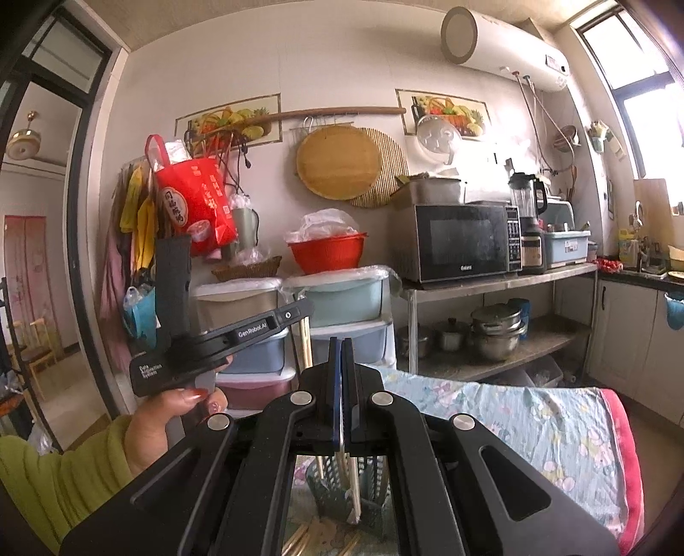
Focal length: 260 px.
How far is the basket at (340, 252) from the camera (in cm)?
89.9
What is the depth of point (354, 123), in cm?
107.5
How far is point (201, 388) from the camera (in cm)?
16.2
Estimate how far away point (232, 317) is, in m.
0.835
